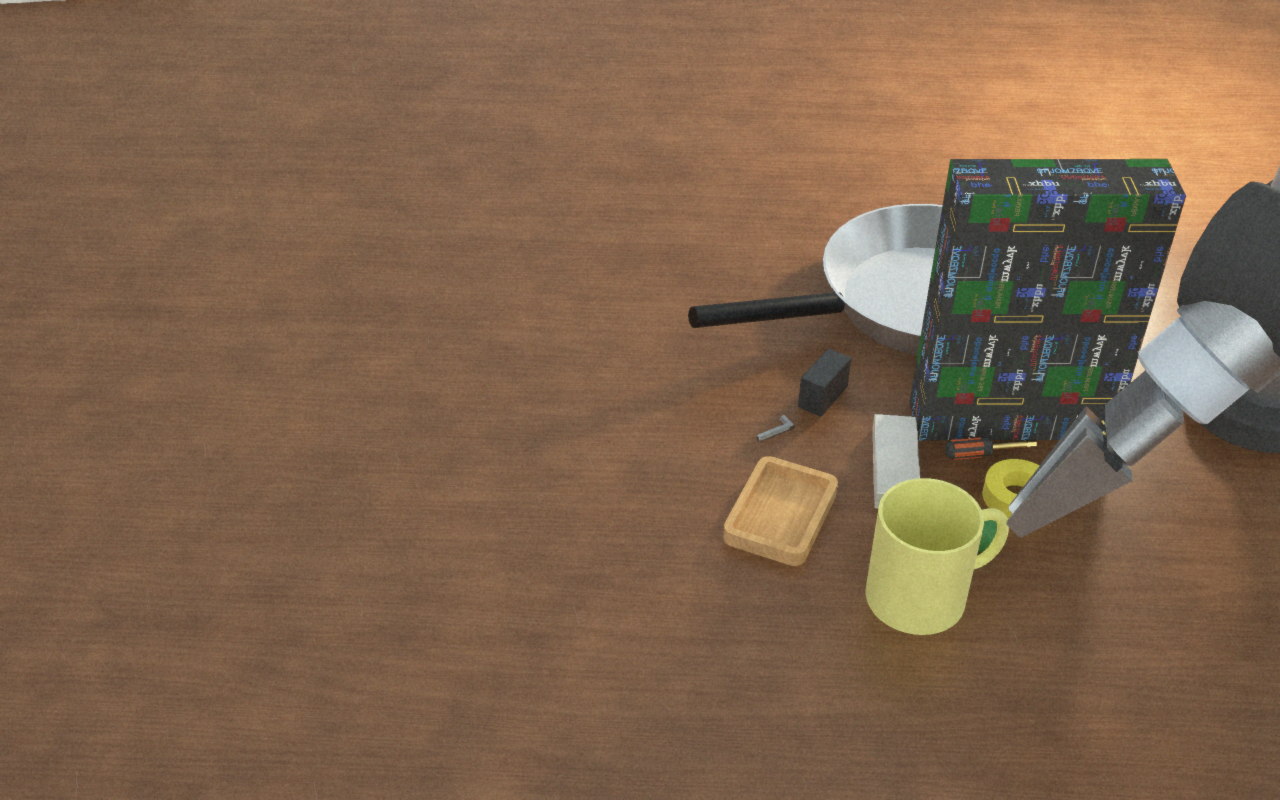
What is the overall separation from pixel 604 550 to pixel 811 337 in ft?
1.214

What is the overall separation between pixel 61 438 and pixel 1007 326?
0.906 meters

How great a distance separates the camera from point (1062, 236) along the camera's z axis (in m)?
1.272

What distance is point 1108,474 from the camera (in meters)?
1.082

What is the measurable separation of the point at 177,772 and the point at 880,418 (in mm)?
709

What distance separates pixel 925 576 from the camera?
1.203 metres

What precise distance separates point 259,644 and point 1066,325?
0.765 metres

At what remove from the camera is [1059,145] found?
183.4 cm

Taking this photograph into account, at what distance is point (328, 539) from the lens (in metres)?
1.332

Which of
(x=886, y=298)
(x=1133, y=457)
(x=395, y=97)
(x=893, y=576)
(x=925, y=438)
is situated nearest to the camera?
(x=1133, y=457)

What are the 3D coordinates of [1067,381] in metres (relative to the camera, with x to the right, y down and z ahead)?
(0.401, -0.017, 1.382)

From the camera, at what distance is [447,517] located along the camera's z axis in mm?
1353

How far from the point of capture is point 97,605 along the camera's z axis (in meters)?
1.273

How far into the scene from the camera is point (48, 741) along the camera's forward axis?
3.833 ft

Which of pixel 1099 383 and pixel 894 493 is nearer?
pixel 894 493

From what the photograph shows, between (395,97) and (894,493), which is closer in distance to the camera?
(894,493)

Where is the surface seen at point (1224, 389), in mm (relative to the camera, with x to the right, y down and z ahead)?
(420, -8, 1057)

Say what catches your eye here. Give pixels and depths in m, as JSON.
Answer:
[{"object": "tray", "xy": [780, 510], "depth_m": 1.357}, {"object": "box", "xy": [1039, 292], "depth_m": 1.312}]
